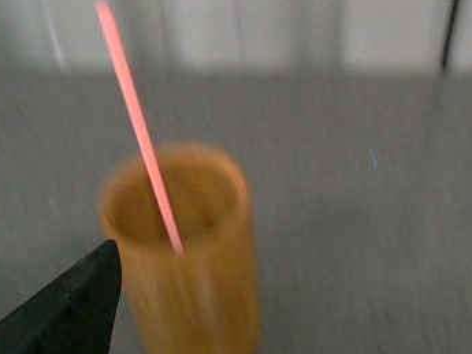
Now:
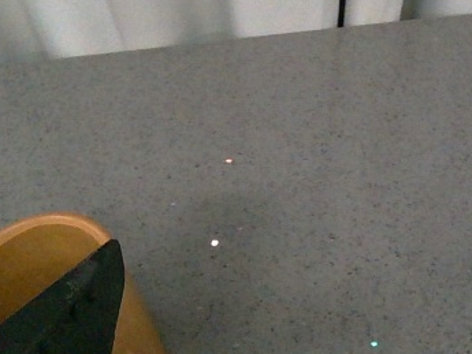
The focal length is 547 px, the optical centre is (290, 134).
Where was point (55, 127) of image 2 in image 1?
[172, 116]
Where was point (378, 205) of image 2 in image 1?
[463, 223]
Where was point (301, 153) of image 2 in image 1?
[392, 168]
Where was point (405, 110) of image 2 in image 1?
out of view
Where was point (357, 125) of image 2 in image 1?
[450, 151]
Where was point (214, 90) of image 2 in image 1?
[316, 105]
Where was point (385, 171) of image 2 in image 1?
out of view
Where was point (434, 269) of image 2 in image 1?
out of view
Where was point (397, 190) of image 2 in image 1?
out of view
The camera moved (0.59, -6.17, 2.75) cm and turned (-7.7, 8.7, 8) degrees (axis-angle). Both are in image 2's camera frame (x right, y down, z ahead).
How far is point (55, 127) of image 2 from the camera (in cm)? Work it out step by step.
Match in image 1: (172, 116)
Lens distortion: small
Without the rotation = (172, 116) rotated by (7.7, -8.7, -8) degrees = (73, 63)
Disparity in y = 63 - 127 = -64 px
Pixels from centre = 63 - 134 = -71 px
Depth = (focal length * move down - pixels from centre * move ahead) / disparity = (547 * (-6.17) - (-71) * 2.75) / (-64) = (-3374.99 - (-195.25)) / (-64) = -3179.74 / (-64) = 49.7 cm
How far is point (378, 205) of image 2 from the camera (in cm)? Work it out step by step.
Match in image 1: (463, 223)
Lens distortion: small
Without the rotation = (463, 223) rotated by (7.7, -8.7, -8) degrees = (379, 129)
Disparity in y = 129 - 205 = -76 px
Pixels from centre = 129 - 134 = -5 px
Depth = (focal length * move down - pixels from centre * move ahead) / disparity = (547 * (-6.17) - (-5) * 2.75) / (-76) = (-3374.99 - (-13.75)) / (-76) = -3361.24 / (-76) = 44.2 cm
